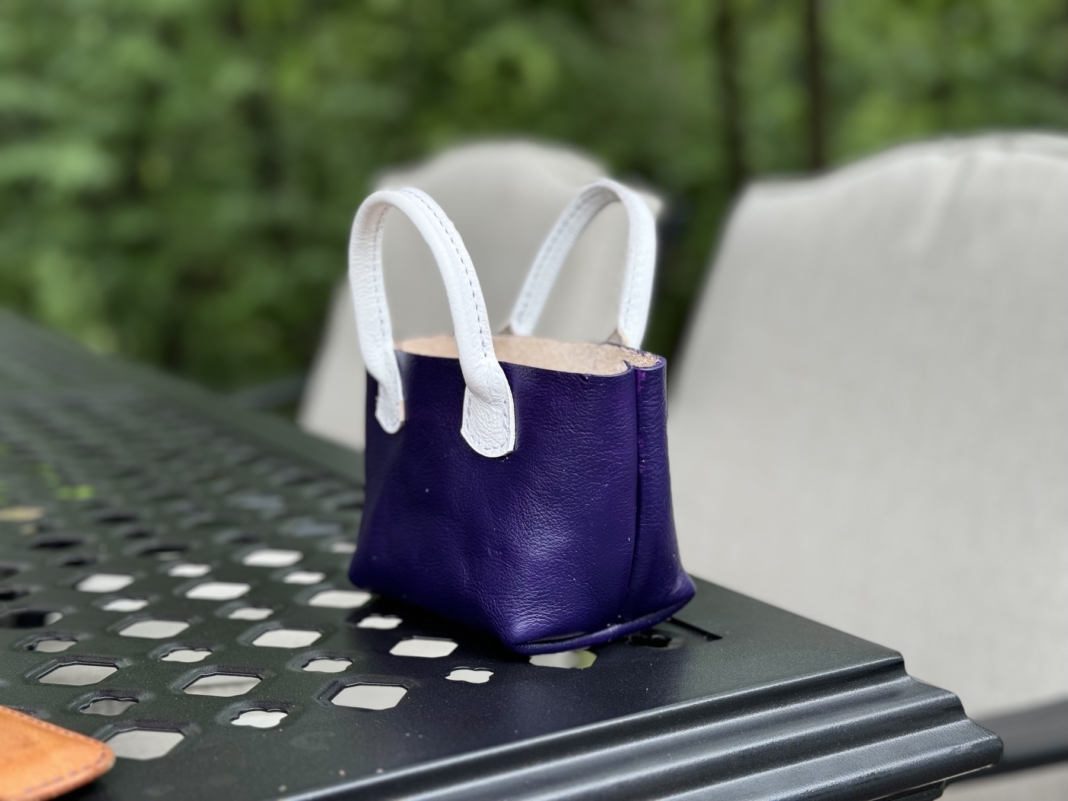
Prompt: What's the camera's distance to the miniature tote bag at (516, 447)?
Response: Approximately 38.8cm.

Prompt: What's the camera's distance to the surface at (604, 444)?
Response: Approximately 38.8cm.

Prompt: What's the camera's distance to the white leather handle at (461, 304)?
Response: Approximately 38.1cm.

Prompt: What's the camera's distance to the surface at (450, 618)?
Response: Approximately 41.2cm.

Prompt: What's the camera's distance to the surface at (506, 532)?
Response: Approximately 39.3cm.

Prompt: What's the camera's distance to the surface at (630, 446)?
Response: Approximately 39.2cm.

